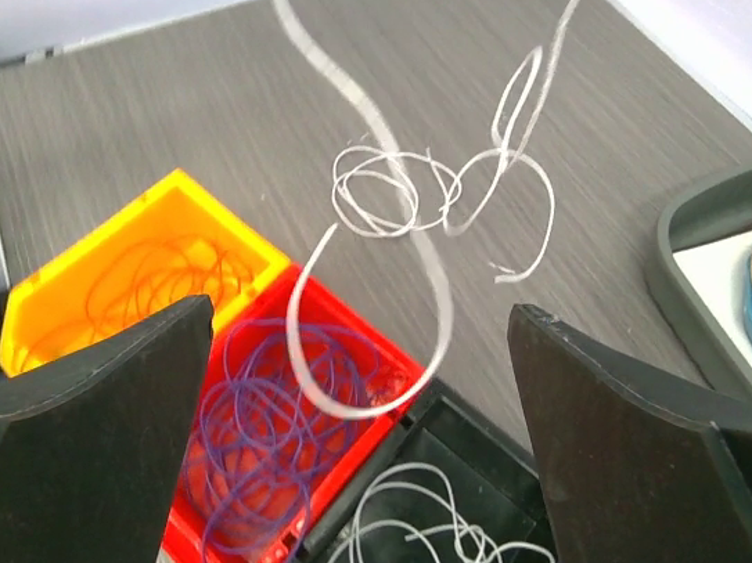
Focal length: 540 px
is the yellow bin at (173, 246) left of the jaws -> yep
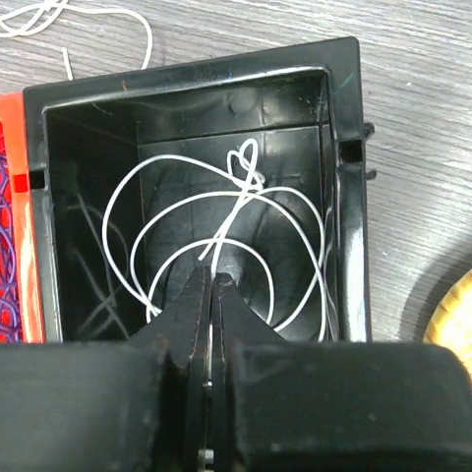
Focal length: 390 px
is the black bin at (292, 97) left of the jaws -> nope
